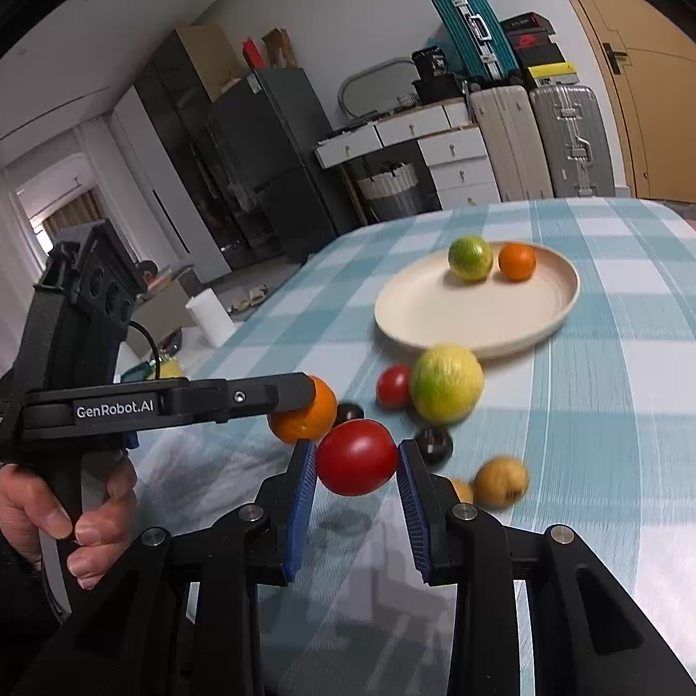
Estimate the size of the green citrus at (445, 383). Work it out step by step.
Real size ≈ 5.2 cm
Edge pixels: (427, 419), (464, 348)
Apparent size = √((464 − 427)² + (419 − 348)²) = 80 px
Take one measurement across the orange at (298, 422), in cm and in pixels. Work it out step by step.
Real size ≈ 4.1 cm
Edge pixels: (281, 440), (332, 391)
Apparent size = √((332 − 281)² + (440 − 391)²) = 71 px
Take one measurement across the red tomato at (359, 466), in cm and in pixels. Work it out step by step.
Real size ≈ 2.8 cm
Edge pixels: (339, 425), (372, 491)
Apparent size = √((372 − 339)² + (491 − 425)²) = 74 px
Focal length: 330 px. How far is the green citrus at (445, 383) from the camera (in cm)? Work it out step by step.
Depth = focal length × real size ÷ apparent size = 330 × 5.2 ÷ 80 = 21.4 cm
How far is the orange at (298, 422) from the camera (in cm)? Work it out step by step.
Depth = focal length × real size ÷ apparent size = 330 × 4.1 ÷ 71 = 19.1 cm
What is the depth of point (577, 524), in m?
0.131
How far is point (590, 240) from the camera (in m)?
0.329
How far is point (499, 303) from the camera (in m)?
0.297
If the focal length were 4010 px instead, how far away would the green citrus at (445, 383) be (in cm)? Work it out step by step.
Depth = focal length × real size ÷ apparent size = 4010 × 5.2 ÷ 80 = 260.6 cm
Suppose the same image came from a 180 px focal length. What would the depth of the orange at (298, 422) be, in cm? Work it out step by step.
Depth = focal length × real size ÷ apparent size = 180 × 4.1 ÷ 71 = 10.4 cm
